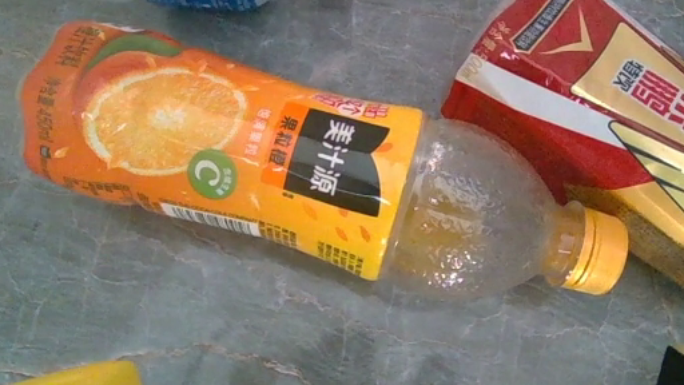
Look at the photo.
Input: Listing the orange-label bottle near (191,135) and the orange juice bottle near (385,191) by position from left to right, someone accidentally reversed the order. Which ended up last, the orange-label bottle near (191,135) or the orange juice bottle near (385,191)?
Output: The orange-label bottle.
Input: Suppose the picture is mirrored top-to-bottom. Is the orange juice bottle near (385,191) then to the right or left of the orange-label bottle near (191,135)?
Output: Right.
